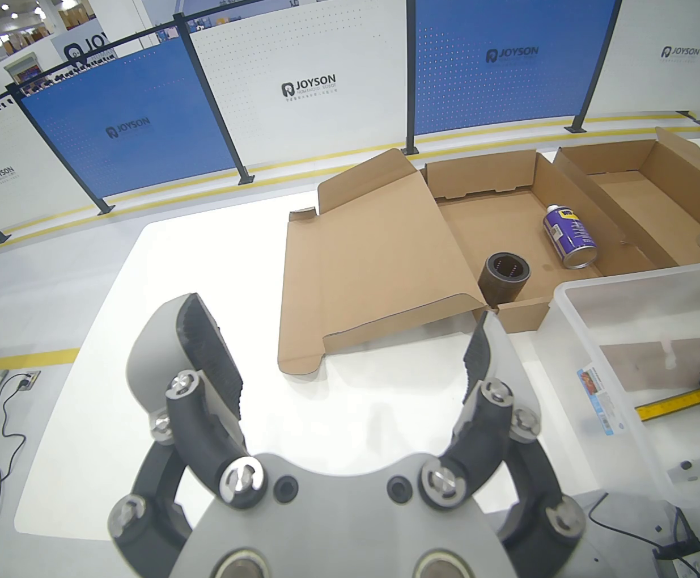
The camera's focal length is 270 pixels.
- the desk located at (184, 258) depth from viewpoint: 21 in.
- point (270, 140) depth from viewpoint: 88 in.
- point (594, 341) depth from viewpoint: 9 in.
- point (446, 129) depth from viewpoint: 90 in.
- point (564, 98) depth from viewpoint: 84 in.
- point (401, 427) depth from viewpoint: 12 in.
